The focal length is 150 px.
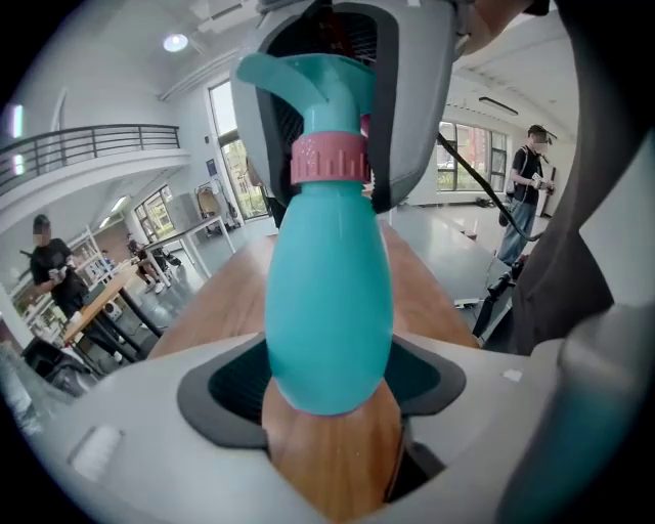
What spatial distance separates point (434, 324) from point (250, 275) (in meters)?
0.42

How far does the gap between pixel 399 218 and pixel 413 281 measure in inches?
115.84

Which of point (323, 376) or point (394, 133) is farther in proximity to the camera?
point (323, 376)

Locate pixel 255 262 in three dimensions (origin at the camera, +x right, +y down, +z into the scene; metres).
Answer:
(-0.225, 0.013, 0.457)

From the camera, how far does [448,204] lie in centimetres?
349.1

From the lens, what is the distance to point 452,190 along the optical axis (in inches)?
136.73

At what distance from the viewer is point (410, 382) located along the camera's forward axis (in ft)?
0.24

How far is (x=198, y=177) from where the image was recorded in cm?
328.6

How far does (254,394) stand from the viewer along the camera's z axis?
7.8 cm

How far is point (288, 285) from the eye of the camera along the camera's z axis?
76mm

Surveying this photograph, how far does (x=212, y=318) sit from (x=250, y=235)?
3224mm

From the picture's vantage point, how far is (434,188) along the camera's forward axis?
338.2cm

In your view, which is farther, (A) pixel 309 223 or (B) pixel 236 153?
(B) pixel 236 153

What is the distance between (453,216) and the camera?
2667 mm

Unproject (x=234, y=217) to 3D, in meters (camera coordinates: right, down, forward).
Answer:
(-2.572, -1.139, 3.855)

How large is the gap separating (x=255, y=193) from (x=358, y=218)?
474.7cm

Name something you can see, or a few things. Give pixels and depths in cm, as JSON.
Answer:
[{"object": "teal bottle", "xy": [328, 298], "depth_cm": 7.0}]

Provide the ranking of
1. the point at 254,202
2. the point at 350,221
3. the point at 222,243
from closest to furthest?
1. the point at 350,221
2. the point at 222,243
3. the point at 254,202
